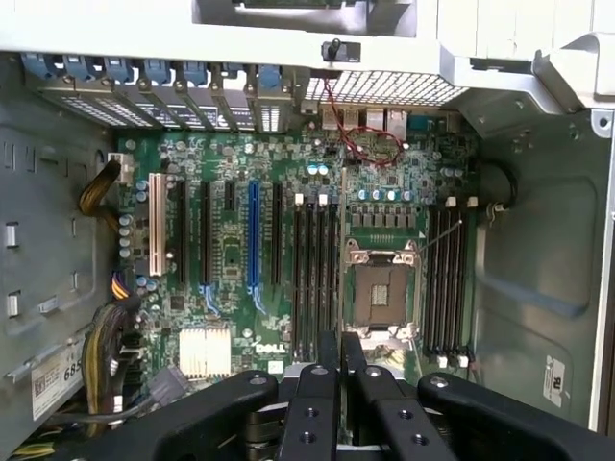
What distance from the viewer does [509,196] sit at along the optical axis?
31.5cm

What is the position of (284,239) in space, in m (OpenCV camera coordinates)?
(-0.020, 0.004, 0.343)

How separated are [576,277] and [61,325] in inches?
13.61

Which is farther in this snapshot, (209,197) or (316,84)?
(209,197)

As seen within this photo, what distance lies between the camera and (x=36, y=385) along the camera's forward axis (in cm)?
23.2

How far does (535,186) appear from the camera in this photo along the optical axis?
11.17 inches

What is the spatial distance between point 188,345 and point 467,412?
28.8cm

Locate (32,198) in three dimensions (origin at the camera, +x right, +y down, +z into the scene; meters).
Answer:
(-0.164, -0.022, 0.223)

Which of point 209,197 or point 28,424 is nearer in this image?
point 28,424

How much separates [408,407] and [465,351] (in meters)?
0.315

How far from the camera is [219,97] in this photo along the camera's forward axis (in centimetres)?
23.5

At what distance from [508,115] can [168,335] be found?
12.75 inches

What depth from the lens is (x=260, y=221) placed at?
0.340 meters

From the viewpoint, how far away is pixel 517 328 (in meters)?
0.304

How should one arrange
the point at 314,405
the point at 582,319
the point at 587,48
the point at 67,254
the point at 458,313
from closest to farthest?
the point at 314,405 → the point at 587,48 → the point at 582,319 → the point at 67,254 → the point at 458,313

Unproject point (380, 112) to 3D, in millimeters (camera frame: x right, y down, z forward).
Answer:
(61, -102, 314)

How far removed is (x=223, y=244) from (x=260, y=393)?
0.827 feet

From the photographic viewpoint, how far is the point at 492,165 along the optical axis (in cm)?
33.1

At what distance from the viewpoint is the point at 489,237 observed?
0.347 meters

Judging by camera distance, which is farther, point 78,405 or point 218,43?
point 78,405

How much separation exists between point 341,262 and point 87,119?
237 millimetres

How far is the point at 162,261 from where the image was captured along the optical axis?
1.073 ft

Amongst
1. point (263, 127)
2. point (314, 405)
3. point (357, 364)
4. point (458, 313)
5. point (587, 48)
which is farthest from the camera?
point (458, 313)
